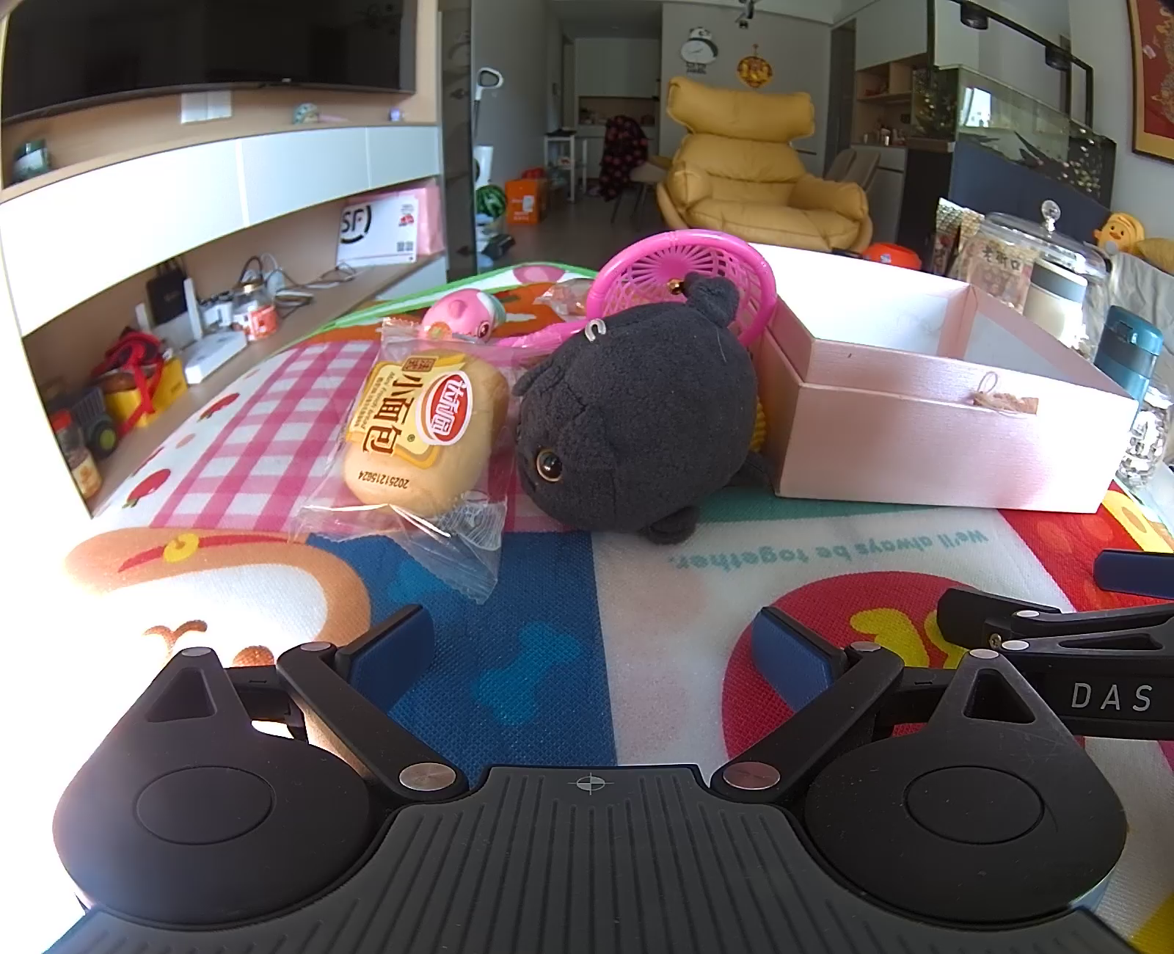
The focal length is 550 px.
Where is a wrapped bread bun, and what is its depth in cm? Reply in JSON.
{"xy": [426, 434], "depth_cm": 17.9}
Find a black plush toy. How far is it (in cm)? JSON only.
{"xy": [639, 412], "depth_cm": 16.1}
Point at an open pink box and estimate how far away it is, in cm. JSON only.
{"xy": [947, 448], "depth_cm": 18.9}
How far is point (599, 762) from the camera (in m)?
0.123
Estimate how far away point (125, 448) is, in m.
0.726
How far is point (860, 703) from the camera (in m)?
0.074
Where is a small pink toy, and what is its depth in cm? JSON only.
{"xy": [463, 312], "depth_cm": 27.2}
